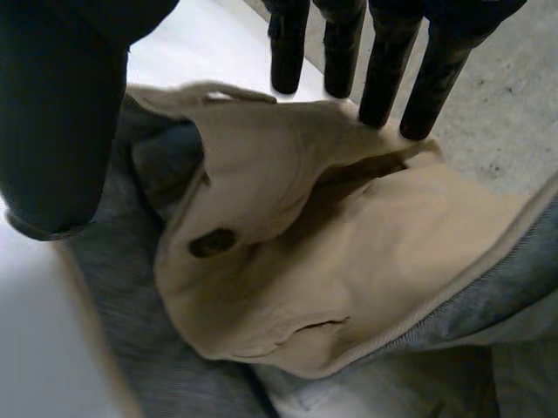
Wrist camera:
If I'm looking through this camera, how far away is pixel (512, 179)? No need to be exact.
approximately 53 centimetres
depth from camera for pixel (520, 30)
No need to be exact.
approximately 49 centimetres
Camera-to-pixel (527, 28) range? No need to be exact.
approximately 48 centimetres
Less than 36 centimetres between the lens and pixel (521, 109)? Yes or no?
no
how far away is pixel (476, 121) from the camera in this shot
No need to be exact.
approximately 54 centimetres
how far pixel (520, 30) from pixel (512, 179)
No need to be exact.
approximately 22 centimetres
